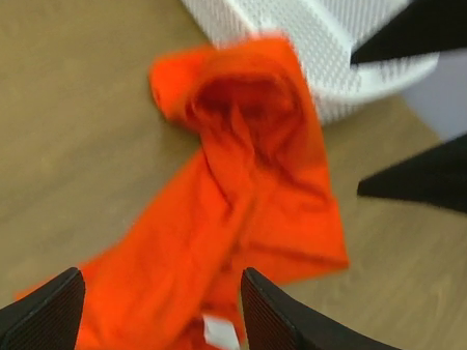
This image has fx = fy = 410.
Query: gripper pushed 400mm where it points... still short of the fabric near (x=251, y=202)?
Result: no
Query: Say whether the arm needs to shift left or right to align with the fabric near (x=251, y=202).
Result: Right, I think.
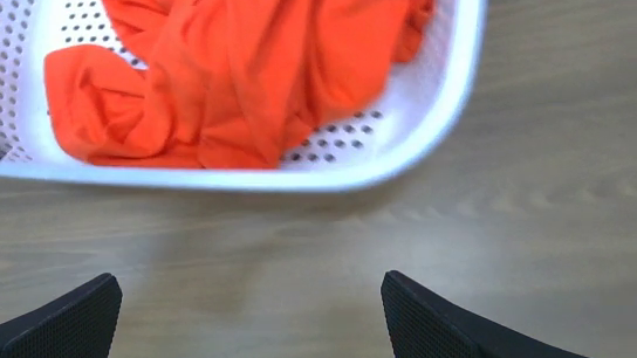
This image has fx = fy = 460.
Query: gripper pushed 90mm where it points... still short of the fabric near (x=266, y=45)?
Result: yes
